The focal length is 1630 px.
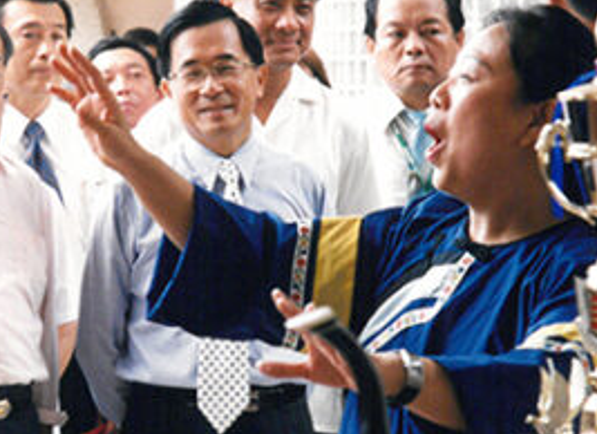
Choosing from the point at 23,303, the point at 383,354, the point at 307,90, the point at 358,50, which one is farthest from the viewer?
the point at 358,50

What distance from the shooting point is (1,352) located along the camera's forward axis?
296 cm

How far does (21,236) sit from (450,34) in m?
1.29

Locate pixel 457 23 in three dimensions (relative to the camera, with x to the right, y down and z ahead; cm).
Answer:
(40, -49, 409)

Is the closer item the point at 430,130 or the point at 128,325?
the point at 430,130

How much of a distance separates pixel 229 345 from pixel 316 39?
29.9ft

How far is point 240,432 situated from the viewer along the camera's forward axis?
127 inches

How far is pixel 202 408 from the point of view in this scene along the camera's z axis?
318 cm

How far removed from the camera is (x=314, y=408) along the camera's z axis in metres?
3.59

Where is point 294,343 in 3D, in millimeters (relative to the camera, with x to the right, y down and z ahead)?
(-7, 181, 2345)

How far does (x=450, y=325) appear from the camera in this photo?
2.18 meters

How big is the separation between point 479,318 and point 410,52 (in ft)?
5.78

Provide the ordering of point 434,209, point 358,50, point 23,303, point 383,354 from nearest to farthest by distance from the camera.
point 383,354 → point 434,209 → point 23,303 → point 358,50

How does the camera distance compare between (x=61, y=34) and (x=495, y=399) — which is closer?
(x=495, y=399)

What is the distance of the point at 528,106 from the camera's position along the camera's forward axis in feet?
7.19

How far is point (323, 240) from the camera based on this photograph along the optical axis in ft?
7.84

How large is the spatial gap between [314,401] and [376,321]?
134 cm

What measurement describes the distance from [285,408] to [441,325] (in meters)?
1.15

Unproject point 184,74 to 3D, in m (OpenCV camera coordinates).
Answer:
(-0.23, -0.29, 3.34)

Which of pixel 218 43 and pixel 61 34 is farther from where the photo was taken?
pixel 61 34

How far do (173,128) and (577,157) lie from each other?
6.56 feet

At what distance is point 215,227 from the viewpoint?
2387 millimetres

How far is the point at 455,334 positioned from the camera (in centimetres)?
217
